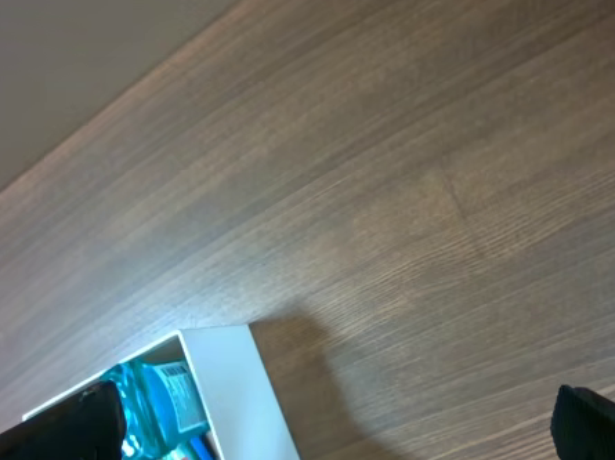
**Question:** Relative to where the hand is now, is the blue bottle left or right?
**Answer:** left

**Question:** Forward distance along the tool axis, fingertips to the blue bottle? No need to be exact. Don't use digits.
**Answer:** eighteen centimetres

